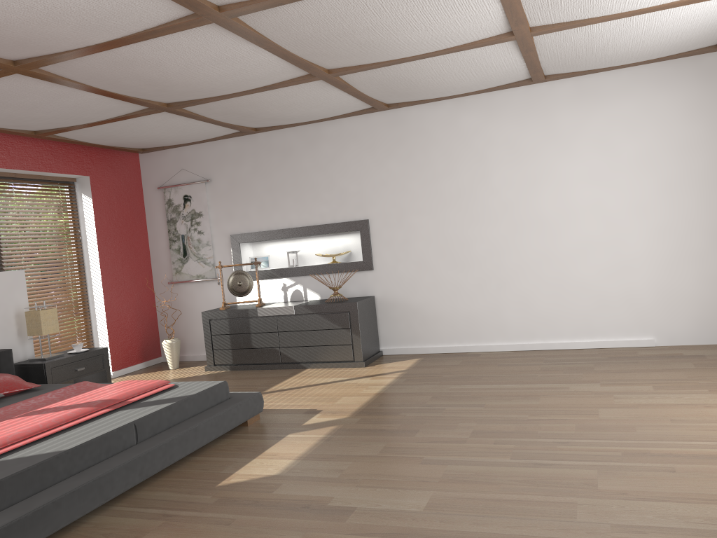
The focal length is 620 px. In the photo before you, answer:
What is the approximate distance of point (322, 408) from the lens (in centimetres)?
440

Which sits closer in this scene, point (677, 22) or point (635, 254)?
point (677, 22)

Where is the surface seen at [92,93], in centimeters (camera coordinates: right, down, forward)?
(-186, -123, 434)

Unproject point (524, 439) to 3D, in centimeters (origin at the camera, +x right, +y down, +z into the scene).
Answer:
(89, 92, 334)

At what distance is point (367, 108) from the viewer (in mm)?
5808

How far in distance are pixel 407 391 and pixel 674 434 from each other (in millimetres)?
1917

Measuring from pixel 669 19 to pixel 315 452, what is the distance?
3.44 meters

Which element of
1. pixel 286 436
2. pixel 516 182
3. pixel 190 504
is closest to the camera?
pixel 190 504

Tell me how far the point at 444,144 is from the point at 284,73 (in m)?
2.06

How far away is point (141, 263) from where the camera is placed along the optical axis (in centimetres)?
702

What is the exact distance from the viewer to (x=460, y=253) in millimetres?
5911

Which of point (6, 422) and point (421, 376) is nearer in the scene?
point (6, 422)

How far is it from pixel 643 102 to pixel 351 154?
2.68 metres

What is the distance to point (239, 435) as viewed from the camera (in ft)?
12.9

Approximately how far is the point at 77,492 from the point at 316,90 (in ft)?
10.9

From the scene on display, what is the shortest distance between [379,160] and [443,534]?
4294 mm

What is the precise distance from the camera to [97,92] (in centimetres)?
433

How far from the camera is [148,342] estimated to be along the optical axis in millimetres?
7024

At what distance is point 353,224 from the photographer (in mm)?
6246

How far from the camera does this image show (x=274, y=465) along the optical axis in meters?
3.33

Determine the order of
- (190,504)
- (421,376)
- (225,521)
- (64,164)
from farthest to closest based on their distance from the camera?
(64,164)
(421,376)
(190,504)
(225,521)

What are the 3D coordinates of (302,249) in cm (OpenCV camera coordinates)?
(-61, -21, 676)

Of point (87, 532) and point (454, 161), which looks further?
point (454, 161)
